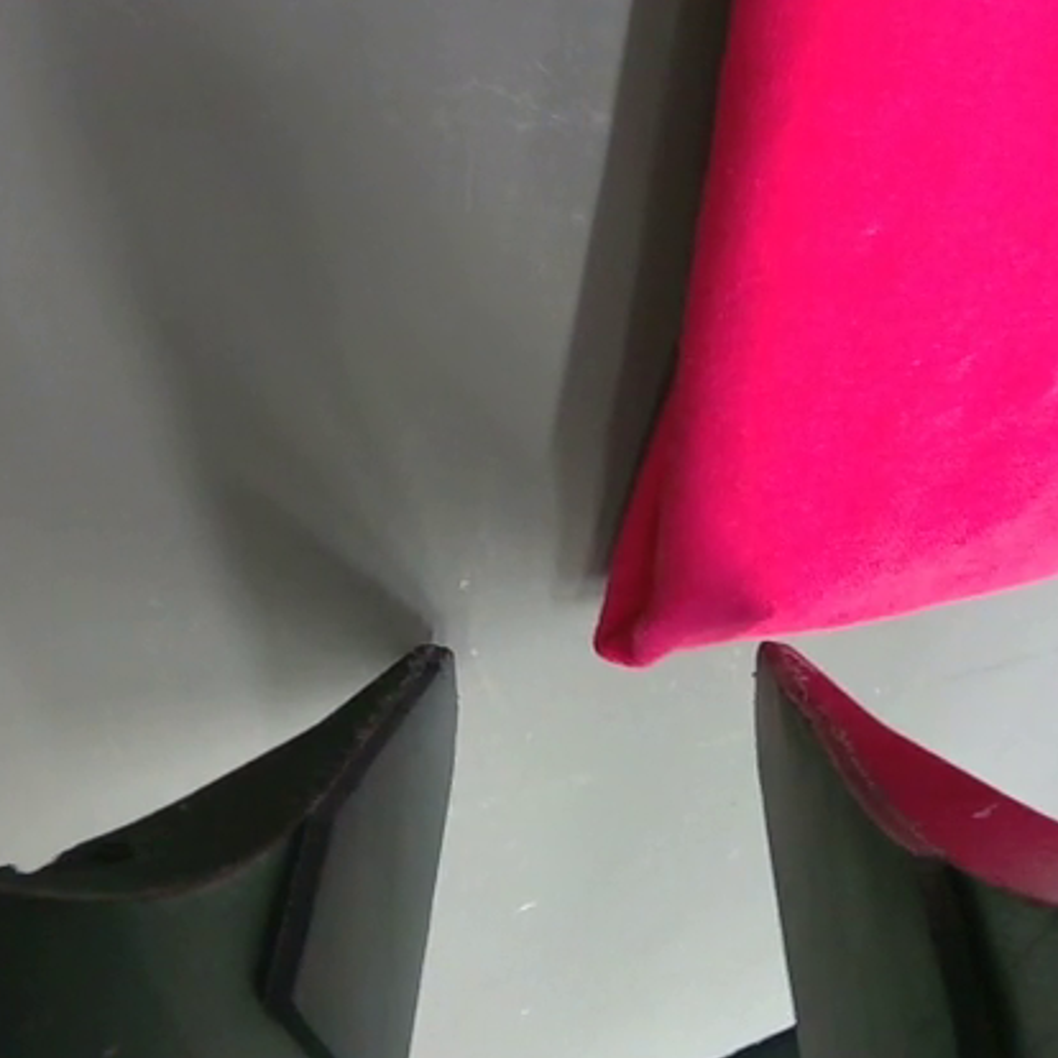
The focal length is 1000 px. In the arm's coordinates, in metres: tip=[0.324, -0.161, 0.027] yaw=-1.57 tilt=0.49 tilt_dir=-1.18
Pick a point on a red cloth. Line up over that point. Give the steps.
Red cloth: pixel (1046, 282)
Going straight down, the gripper lands at: (593, 656)
Offset right in the picture ~ 0.066 m
Offset up in the picture ~ 0.050 m
Picture right, in the arm's axes = (cos(yaw), sin(yaw)) = (cos(-1.57), sin(-1.57)) = (0.001, -1.000)
Picture up, in the arm's axes = (-sin(yaw), cos(yaw)) = (1.000, 0.001)
Move = offset right * picture right + offset up * picture up = 0.066 * (0.001, -1.000) + 0.050 * (1.000, 0.001) = (0.050, -0.066) m
New position = tip + move = (0.324, -0.161) + (0.050, -0.066) = (0.374, -0.227) m
Distance to move = sqrt(0.050**2 + (-0.066)**2) = 0.083 m
Lined up to begin with (within 0.02 m)? 0.083 >= 0.02, so no
